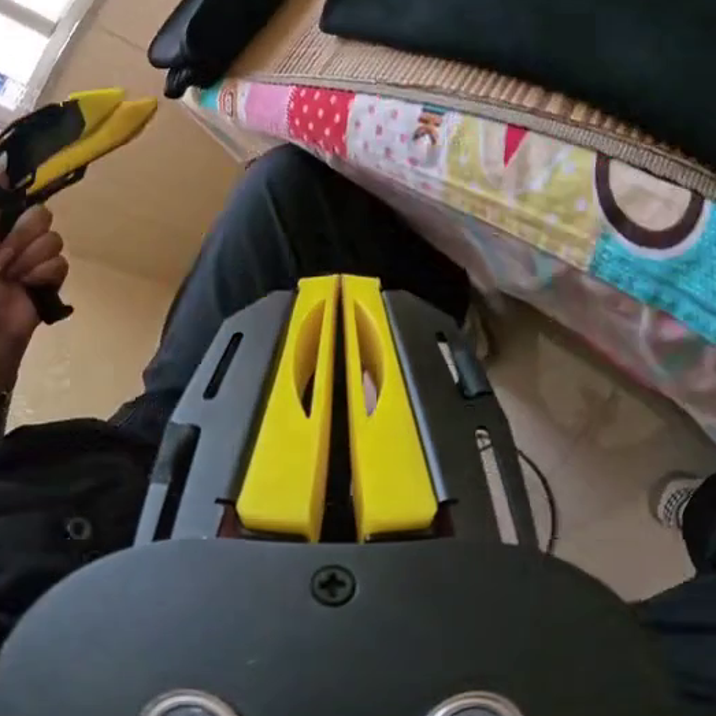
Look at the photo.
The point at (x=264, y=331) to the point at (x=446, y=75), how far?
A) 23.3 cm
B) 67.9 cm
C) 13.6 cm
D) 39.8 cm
A) 23.3 cm

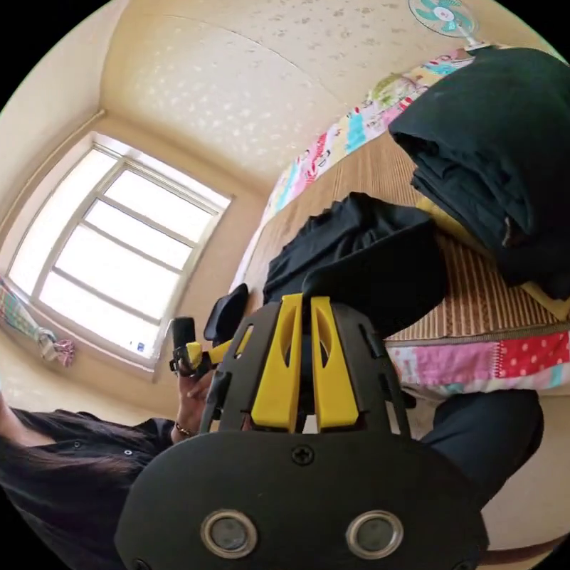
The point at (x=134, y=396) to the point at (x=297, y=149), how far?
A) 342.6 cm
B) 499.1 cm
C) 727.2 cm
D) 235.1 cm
D) 235.1 cm

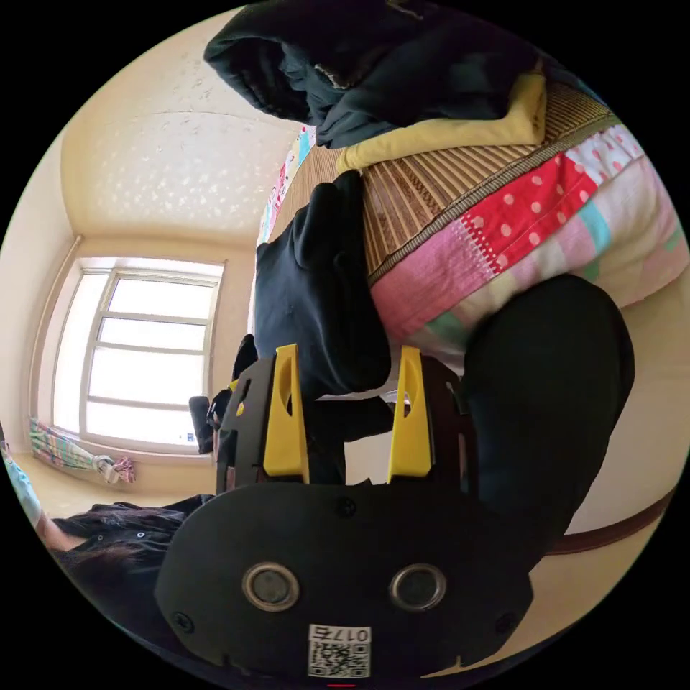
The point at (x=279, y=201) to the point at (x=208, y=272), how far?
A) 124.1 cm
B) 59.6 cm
A) 124.1 cm

